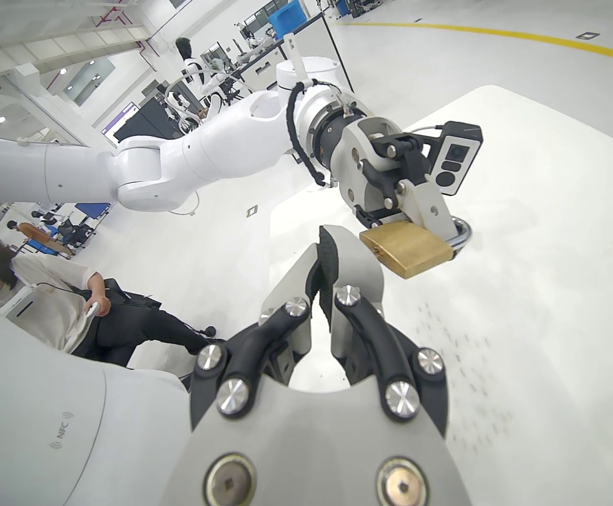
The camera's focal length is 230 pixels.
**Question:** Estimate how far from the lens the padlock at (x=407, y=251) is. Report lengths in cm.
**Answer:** 12.4

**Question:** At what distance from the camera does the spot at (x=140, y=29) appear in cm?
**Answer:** 480.7

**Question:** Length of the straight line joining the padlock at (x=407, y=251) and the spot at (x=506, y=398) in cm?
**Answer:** 20.2

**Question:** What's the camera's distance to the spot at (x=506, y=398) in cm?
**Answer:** 19.5

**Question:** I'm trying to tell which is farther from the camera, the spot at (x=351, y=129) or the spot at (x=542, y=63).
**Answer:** spot at (x=542, y=63)

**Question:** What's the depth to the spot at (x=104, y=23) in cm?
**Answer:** 419.8

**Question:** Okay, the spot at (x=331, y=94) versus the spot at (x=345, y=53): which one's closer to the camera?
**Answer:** spot at (x=331, y=94)

